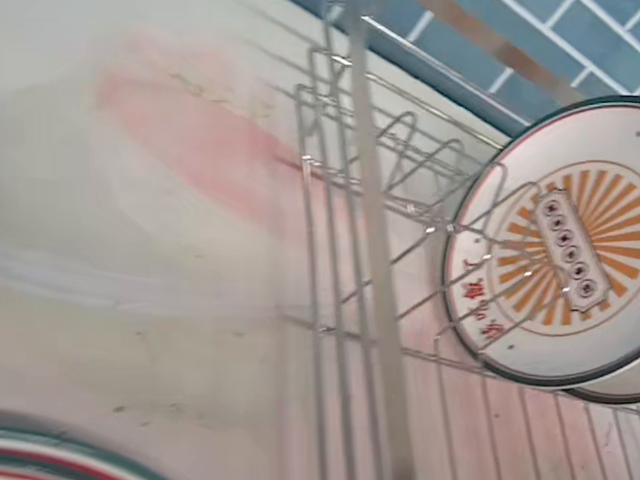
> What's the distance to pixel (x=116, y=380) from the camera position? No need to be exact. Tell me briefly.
Estimated at 296 mm.
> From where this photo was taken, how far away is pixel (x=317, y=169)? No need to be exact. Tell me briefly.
The camera is 441 mm from pixel (x=317, y=169).
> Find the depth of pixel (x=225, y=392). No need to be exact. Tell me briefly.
312 mm or so.
